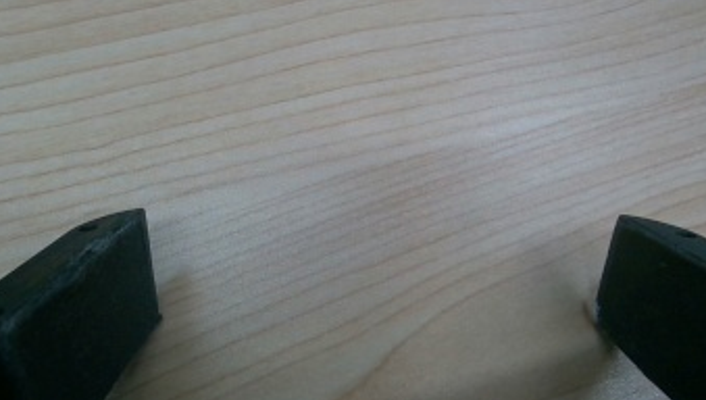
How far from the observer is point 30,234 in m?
0.099

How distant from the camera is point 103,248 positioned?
2.67 inches

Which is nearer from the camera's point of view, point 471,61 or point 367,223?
point 367,223

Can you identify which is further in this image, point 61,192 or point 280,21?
point 280,21

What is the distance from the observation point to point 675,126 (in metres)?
0.122

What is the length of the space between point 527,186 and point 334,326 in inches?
2.27

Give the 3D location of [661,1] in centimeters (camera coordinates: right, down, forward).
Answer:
(9.4, -6.1, 14.4)

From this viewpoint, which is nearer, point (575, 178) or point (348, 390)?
point (348, 390)

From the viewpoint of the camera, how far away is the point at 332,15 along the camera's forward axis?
0.134 meters

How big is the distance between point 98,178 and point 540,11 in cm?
13.2

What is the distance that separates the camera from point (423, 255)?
0.102 meters

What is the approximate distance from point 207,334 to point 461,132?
0.256ft

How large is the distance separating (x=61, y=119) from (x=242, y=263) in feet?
0.207

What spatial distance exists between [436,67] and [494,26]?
0.081 ft

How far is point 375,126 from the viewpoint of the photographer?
0.117m

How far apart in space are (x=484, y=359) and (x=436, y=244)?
0.026 metres

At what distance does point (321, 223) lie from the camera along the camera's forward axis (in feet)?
0.343

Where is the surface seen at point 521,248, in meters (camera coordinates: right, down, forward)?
(0.038, 0.011, 0.104)

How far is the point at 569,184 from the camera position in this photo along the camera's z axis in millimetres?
112

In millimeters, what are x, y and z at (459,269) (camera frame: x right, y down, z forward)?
(23, 16, 101)

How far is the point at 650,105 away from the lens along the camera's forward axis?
0.409ft
